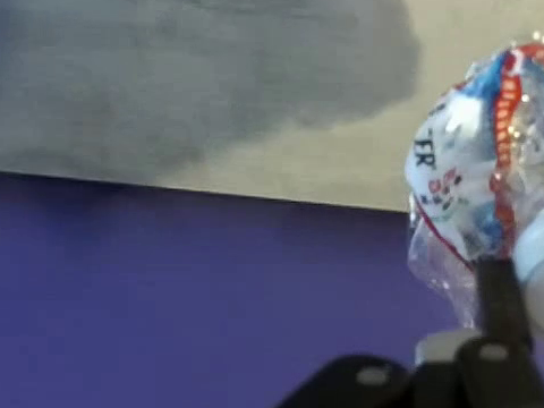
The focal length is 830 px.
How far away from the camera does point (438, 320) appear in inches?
18.24

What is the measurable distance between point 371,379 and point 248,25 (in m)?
0.324

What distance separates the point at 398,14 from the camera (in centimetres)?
39.5

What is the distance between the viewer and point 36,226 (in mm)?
522

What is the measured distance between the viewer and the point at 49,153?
50.9 cm

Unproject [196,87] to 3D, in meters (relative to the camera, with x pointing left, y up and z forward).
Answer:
(0.037, 0.061, 0.452)

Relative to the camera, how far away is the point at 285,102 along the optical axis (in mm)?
444

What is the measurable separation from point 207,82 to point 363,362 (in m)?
0.341

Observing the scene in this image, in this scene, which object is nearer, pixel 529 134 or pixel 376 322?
pixel 529 134

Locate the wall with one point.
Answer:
[41,377]

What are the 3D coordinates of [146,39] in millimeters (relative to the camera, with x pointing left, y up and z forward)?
(61, 83, 441)

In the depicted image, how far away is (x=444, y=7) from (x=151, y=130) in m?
0.180

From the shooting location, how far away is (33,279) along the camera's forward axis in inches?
20.30

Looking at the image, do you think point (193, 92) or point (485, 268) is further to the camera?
point (193, 92)

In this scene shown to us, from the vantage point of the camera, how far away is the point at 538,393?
0.110 meters

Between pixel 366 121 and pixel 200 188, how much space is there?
114mm

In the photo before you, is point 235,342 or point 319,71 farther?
point 235,342

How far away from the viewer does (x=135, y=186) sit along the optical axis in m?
0.518
